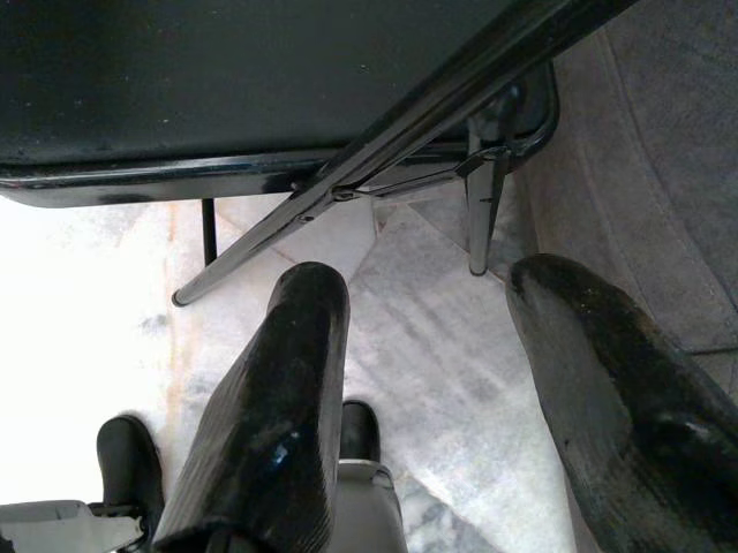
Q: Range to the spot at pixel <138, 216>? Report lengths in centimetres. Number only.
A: 69.4
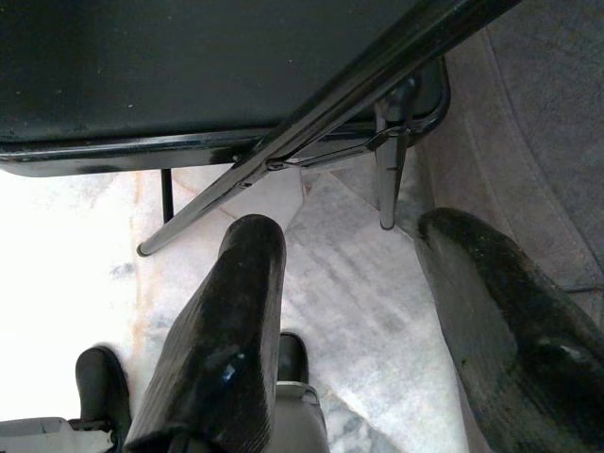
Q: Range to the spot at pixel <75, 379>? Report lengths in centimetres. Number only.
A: 63.7
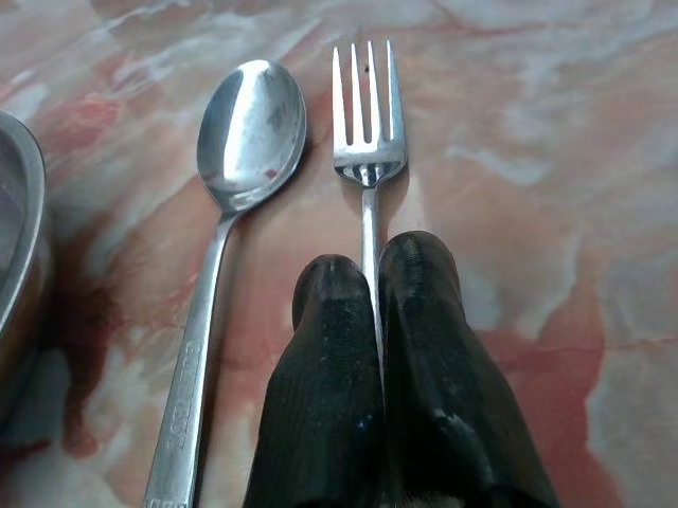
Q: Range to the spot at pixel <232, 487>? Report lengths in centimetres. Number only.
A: 9.9
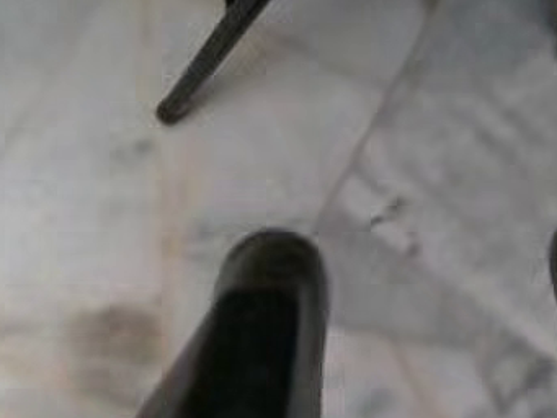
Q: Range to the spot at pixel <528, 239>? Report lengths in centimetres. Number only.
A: 67.0
